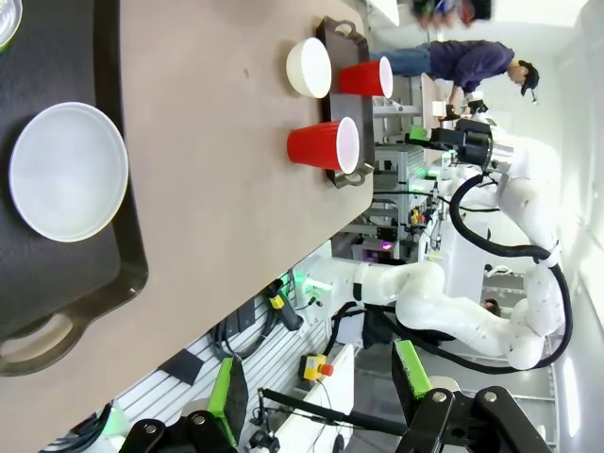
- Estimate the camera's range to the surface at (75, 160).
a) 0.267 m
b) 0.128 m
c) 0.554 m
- a
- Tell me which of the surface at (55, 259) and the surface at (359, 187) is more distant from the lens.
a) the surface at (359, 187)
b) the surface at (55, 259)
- a
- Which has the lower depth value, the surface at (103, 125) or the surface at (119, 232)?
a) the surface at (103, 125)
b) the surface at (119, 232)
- a
